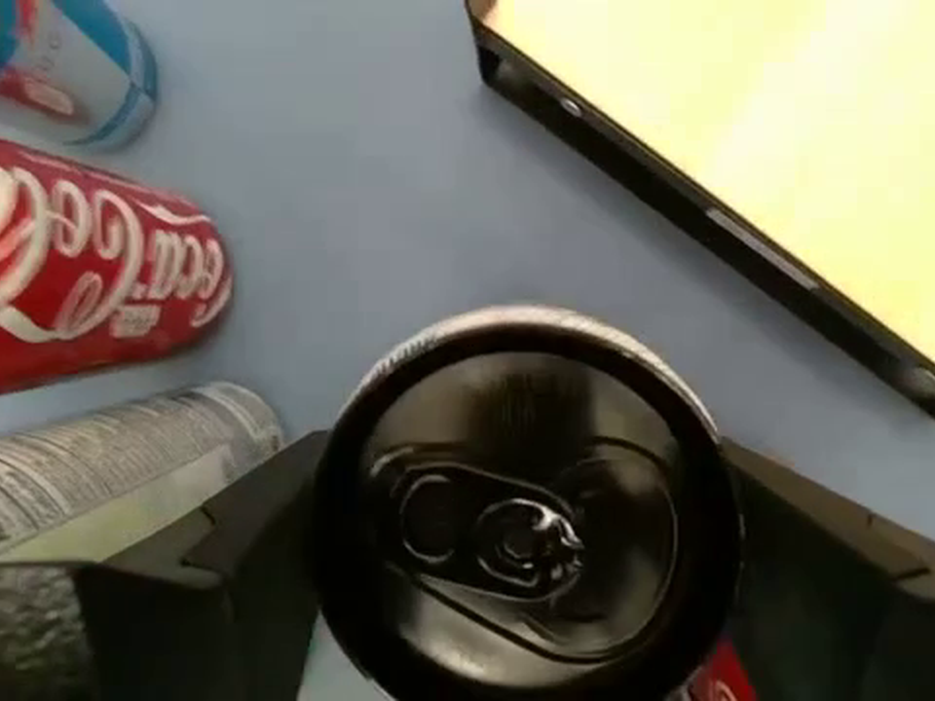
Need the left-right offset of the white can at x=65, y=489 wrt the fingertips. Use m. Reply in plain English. Compared with the fingertips, the white can at x=65, y=489 sits off to the side by 0.095 m left.
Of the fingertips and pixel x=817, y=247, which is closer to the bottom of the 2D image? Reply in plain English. The fingertips are closer to the bottom edge than pixel x=817, y=247.
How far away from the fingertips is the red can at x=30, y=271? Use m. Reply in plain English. The separation between the fingertips and the red can at x=30, y=271 measures 0.116 m.
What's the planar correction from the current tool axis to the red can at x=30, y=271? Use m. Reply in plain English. The sideways and vertical offset from the gripper's axis to the red can at x=30, y=271 is 0.106 m left and 0.024 m up.
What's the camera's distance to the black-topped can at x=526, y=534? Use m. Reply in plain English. The distance between the lens and the black-topped can at x=526, y=534 is 0.079 m.
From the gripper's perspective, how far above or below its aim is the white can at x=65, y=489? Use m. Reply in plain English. The gripper's vertical error to the white can at x=65, y=489, expressed in its own frame, is 0.019 m down.
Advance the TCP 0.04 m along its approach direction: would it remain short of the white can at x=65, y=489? no
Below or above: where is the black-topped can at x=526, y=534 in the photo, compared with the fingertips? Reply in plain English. The black-topped can at x=526, y=534 appears below the fingertips in the photo.
